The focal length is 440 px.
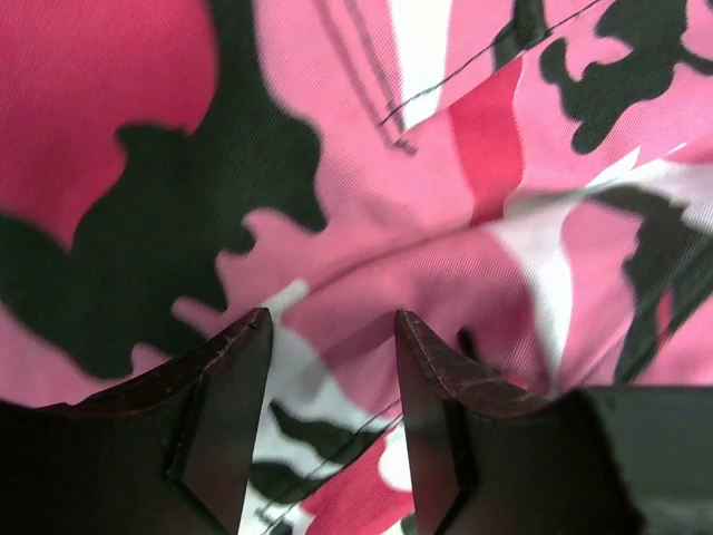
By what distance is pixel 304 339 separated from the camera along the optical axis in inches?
5.99

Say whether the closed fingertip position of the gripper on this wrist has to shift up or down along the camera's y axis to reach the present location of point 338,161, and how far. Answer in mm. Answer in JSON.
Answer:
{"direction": "up", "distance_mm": 50}

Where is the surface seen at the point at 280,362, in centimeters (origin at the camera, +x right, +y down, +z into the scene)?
(-2.5, 3.3, 15.3)

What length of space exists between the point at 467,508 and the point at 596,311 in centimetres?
12.6

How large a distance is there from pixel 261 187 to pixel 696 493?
125mm

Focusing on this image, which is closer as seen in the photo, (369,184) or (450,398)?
(450,398)

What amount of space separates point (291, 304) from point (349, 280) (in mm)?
21

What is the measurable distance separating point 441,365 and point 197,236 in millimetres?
84

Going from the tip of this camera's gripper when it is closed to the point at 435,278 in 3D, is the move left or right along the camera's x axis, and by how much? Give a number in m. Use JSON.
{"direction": "right", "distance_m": 0.034}

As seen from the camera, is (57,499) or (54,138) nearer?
(57,499)

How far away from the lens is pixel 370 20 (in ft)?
0.42

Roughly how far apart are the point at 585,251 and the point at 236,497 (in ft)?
0.47

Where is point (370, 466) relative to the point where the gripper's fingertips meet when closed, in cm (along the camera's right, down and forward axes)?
(1.3, 6.1, 2.2)

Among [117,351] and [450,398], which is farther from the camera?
[117,351]

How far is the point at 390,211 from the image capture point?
0.15m

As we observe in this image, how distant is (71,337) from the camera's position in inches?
5.40

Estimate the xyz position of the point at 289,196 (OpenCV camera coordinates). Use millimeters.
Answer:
(-20, -23, 139)

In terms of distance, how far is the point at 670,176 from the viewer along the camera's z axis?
16.6cm

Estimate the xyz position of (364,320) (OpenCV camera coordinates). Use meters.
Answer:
(0.004, 0.018, 0.152)

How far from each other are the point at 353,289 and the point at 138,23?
97 millimetres

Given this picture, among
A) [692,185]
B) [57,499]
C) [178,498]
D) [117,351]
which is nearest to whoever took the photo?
[57,499]

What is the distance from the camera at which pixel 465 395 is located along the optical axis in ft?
0.25

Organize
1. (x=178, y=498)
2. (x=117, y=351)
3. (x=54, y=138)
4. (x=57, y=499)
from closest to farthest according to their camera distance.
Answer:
(x=57, y=499)
(x=178, y=498)
(x=54, y=138)
(x=117, y=351)

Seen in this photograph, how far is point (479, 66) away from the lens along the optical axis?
14.2cm

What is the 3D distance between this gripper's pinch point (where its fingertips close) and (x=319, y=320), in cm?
0.6

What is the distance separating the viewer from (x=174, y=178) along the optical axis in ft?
0.42

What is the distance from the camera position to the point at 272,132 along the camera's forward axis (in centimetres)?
13.0
